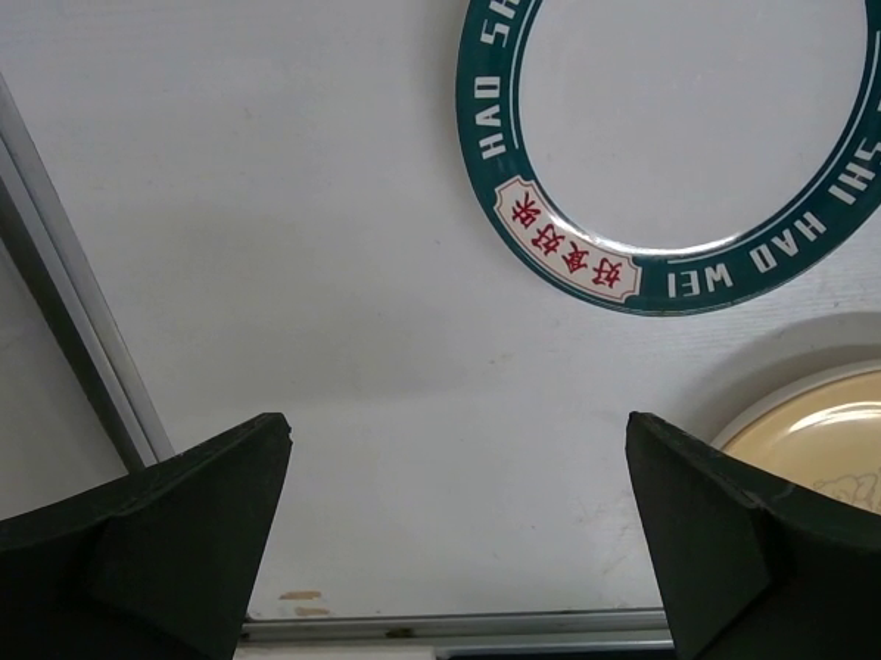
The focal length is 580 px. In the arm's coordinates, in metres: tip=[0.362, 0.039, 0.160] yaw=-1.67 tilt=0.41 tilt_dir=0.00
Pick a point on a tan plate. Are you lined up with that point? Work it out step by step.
Tan plate: pixel (852, 433)
Going straight down, the gripper lands at: (476, 257)
Gap right in the image ≈ 0.206 m
Gap up in the image ≈ -0.100 m
Image right, in the arm's axes = (cos(yaw), sin(yaw)) = (cos(-1.67), sin(-1.67)) = (-0.099, -0.995)
Image up, in the arm's axes = (-sin(yaw), cos(yaw)) = (0.995, -0.099)
Move = gap right × image right + gap up × image up = 0.206 × (-0.099, -0.995) + (-0.100) × (0.995, -0.099) = (-0.120, -0.195) m
Target = tip + move = (0.362, 0.039) + (-0.120, -0.195) = (0.242, -0.156) m
Length of the move = √((-0.120)² + (-0.195)²) = 0.229 m
Lined up (within 0.02 m)? 0.229 ≥ 0.02, so no
